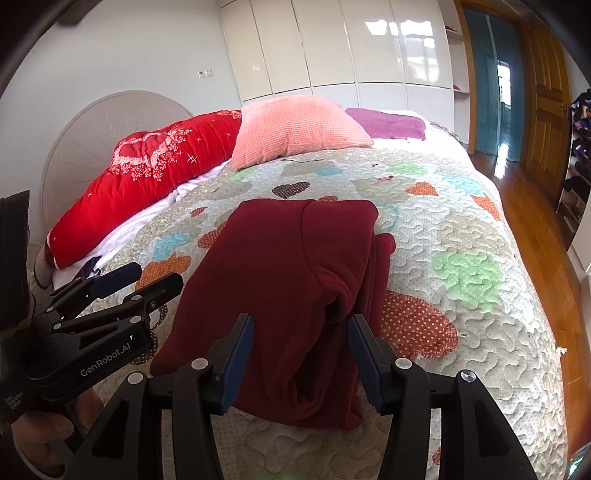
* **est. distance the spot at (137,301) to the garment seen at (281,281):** 111 millimeters
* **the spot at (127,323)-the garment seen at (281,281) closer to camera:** the spot at (127,323)
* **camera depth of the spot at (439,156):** 485 millimeters
